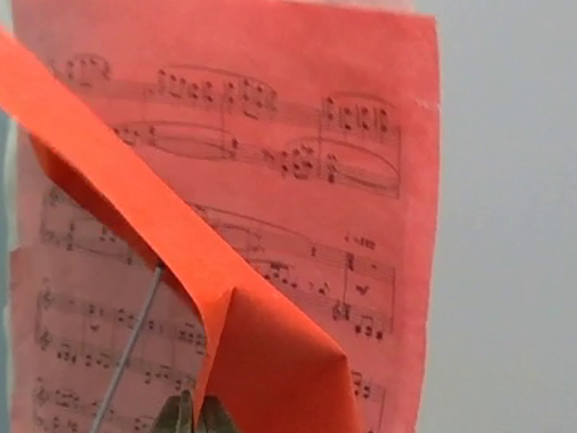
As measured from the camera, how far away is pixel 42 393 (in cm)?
34.7

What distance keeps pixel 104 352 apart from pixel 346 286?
0.13 m

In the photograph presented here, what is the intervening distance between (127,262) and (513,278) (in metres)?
0.41

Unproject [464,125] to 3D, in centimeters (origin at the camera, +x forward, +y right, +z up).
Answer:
(61.4, 14.7, 7.7)

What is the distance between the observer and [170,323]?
0.32 m

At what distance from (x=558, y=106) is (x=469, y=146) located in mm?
76

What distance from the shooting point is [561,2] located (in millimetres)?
556

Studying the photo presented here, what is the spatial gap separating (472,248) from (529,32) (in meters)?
0.18

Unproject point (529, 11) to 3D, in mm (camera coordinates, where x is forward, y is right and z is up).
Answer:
(568, 185, 159)

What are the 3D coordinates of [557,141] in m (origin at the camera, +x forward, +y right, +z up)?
(0.587, 0.213, 0.060)

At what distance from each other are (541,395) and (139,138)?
1.555ft

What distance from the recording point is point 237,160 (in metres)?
0.29

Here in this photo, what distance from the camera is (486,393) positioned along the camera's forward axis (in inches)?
25.72

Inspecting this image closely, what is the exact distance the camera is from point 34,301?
342mm

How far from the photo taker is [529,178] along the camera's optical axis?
0.60m

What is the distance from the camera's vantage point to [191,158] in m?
0.30

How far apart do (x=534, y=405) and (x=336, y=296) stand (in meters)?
0.43

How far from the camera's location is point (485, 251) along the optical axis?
0.63 meters
